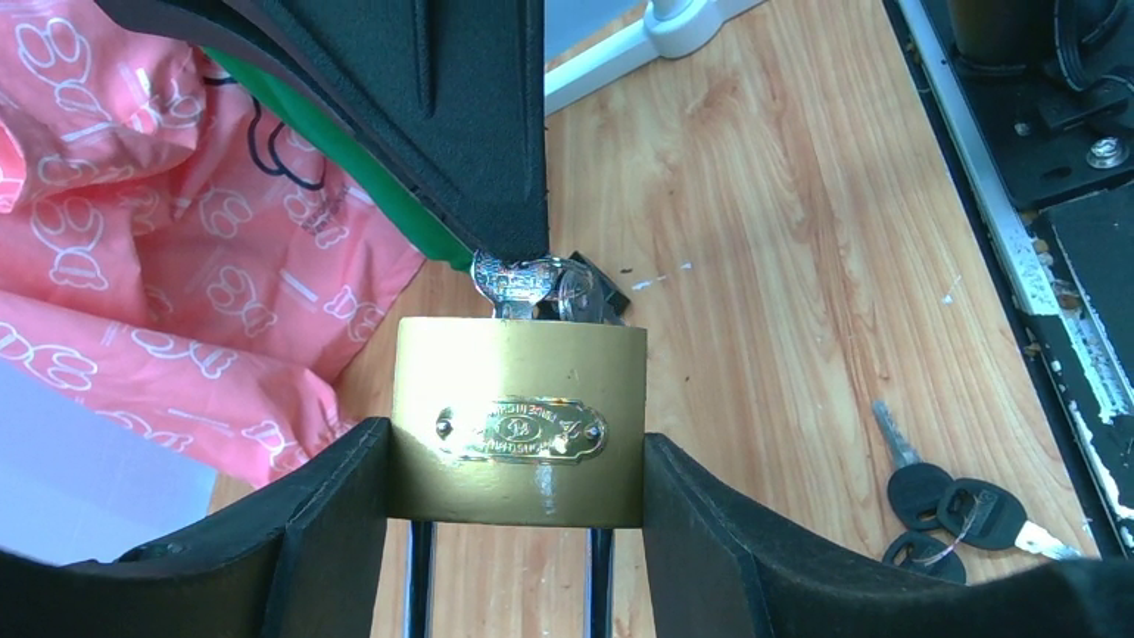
In this picture, how far from the camera is the silver key blade seen at (906, 456)? Give it in mm. Roughly is fine. Just the number. 284
How far should the jaws open to grab the padlock? Give it in mm. Roughly is fine. Just the number. 55
From where this photo was taken, how far away is the padlock? Give it in mm. Roughly is fine. Just the number. 137
